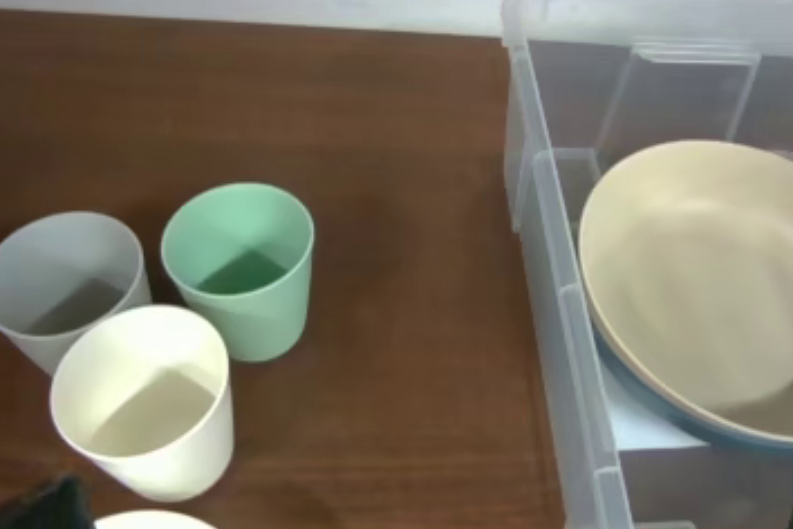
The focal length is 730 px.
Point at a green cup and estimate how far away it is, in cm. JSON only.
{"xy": [238, 238], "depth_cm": 41.9}
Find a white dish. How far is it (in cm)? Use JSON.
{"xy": [751, 283], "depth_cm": 47.8}
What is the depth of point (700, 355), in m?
0.44
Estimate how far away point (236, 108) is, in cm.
55.9
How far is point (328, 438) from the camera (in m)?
0.40
